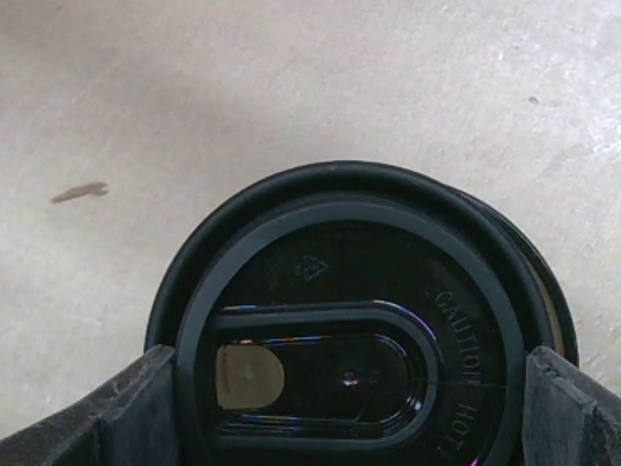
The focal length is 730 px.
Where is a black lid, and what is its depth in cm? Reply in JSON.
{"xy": [359, 301], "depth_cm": 14.5}
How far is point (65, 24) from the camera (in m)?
0.264
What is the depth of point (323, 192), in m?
0.150
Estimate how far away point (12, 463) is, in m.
0.086
